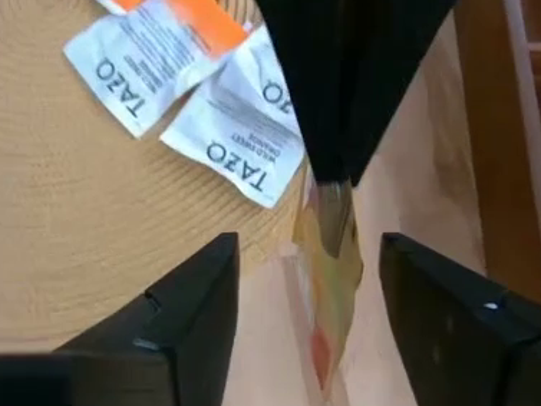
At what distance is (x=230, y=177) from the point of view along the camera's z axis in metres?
0.23

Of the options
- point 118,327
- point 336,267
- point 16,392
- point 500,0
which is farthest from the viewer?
point 500,0

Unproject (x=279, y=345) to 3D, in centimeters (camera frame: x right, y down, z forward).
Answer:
(0.4, 6.7, 22.4)

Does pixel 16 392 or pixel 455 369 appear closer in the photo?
pixel 16 392

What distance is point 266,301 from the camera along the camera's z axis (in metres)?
0.23

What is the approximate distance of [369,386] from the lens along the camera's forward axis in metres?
0.22

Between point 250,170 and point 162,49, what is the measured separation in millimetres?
78

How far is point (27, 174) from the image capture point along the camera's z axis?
23.1cm

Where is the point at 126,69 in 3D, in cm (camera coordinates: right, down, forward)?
(-7.3, -6.8, 23.6)

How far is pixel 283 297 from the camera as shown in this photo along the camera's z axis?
0.23 meters

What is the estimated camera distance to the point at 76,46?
9.50 inches

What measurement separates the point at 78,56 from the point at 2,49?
41 mm

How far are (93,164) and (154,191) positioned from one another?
0.110 feet

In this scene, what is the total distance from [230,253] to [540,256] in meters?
0.16

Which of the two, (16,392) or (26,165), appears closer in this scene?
(16,392)

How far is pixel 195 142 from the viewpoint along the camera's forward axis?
0.23 metres

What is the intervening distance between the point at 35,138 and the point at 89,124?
0.03 m

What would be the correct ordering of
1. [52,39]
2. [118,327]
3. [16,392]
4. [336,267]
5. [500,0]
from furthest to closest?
[52,39] > [500,0] > [336,267] > [118,327] > [16,392]

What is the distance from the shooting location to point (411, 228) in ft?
0.78

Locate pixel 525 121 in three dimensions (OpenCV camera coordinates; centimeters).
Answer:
(11.3, -3.6, 20.3)

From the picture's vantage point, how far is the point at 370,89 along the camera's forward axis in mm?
89

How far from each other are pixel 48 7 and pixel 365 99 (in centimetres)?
22.5

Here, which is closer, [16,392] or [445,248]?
[16,392]
